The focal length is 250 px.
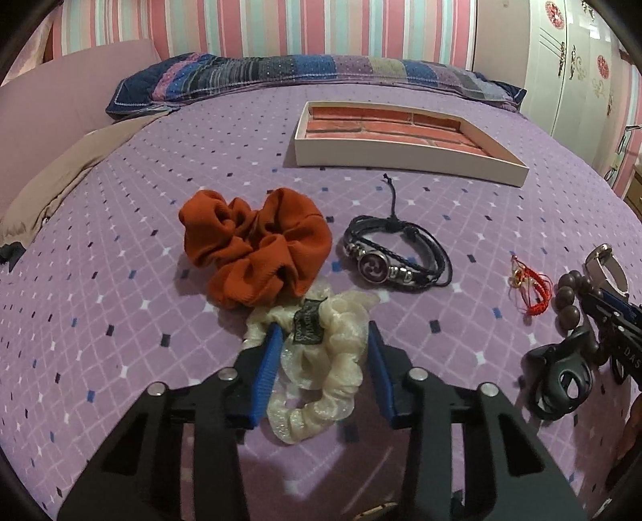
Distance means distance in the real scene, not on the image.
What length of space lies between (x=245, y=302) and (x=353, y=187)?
6.67 inches

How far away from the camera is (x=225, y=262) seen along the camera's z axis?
124 mm

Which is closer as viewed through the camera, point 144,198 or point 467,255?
point 467,255

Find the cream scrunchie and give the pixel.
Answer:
(321,381)

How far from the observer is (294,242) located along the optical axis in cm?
12.9

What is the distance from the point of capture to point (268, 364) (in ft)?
0.287

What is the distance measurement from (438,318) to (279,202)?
0.118 m

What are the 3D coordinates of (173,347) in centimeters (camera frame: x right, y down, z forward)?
(-8.7, 5.0, 12.1)

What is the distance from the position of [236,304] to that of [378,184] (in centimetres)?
18.4

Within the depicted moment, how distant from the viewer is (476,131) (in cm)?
36.3

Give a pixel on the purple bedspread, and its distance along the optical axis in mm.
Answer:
(120, 289), 147 mm

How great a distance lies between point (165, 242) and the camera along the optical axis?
182mm

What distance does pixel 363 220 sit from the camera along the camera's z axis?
178mm

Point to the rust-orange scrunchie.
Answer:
(257, 249)

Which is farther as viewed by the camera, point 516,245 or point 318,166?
point 318,166

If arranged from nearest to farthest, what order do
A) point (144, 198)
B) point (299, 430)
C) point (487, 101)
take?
point (299, 430), point (144, 198), point (487, 101)

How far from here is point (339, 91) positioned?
26.77 inches

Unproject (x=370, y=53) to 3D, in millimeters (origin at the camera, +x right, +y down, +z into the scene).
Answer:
(333, -1405, 1190)

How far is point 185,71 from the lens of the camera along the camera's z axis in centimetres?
80.8

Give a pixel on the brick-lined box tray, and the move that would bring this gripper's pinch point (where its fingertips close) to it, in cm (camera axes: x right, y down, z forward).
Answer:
[405,164], offset (10.0, -15.0, 13.3)

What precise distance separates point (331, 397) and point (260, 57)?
1.810 m
